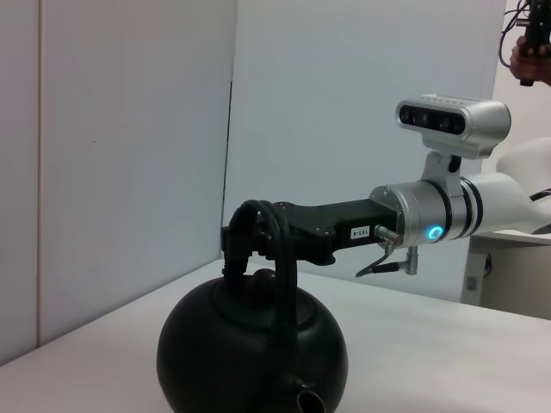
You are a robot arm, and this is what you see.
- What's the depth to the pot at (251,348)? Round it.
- The pot at (251,348) is at a depth of 33 centimeters.
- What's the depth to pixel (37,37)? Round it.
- Pixel (37,37) is at a depth of 49 centimeters.
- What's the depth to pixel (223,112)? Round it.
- Pixel (223,112) is at a depth of 86 centimeters.
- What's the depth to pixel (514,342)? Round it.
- Pixel (514,342) is at a depth of 65 centimeters.
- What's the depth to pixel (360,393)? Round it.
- Pixel (360,393) is at a depth of 50 centimeters.
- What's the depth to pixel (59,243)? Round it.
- Pixel (59,243) is at a depth of 56 centimeters.
